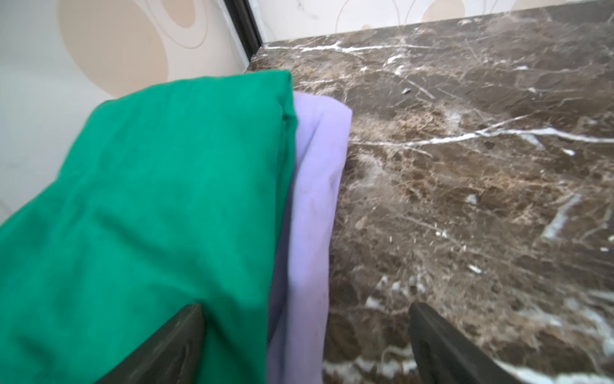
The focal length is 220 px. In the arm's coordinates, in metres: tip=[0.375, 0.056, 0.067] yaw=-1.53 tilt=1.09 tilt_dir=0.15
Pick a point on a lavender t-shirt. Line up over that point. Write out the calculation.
Lavender t-shirt: at (316, 200)
Going straight down, the gripper lands at: (313, 318)
Offset right in the image ≈ 0.006 m
Offset up in the image ≈ 0.062 m
Image right, in the arm's axes = (cos(yaw), sin(yaw)) = (cos(-1.53), sin(-1.53)) = (0.041, -0.999)
Image up, in the arm's axes = (-sin(yaw), cos(yaw)) = (0.999, 0.041)
Move = offset right * image right + offset up * image up = 0.006 * (0.041, -0.999) + 0.062 * (0.999, 0.041) = (0.062, -0.003) m
Target = tip + move = (0.375, 0.056) + (0.062, -0.003) = (0.437, 0.053) m
Distance to move = sqrt(0.062^2 + (-0.003)^2) = 0.062 m
Already lined up (within 0.02 m)? 0.062 >= 0.02, so no
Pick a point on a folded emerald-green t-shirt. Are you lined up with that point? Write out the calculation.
Folded emerald-green t-shirt: at (149, 216)
Going straight down, the gripper lands at: (313, 318)
Offset right in the image ≈ -0.083 m
Offset up in the image ≈ 0.044 m
Image right, in the arm's axes = (cos(yaw), sin(yaw)) = (cos(-1.53), sin(-1.53)) = (0.041, -0.999)
Image up, in the arm's axes = (-sin(yaw), cos(yaw)) = (0.999, 0.041)
Move = offset right * image right + offset up * image up = -0.083 * (0.041, -0.999) + 0.044 * (0.999, 0.041) = (0.041, 0.085) m
Target = tip + move = (0.375, 0.056) + (0.041, 0.085) = (0.416, 0.141) m
Distance to move = sqrt(0.041^2 + 0.085^2) = 0.094 m
Lined up (within 0.02 m)? 0.094 >= 0.02, so no
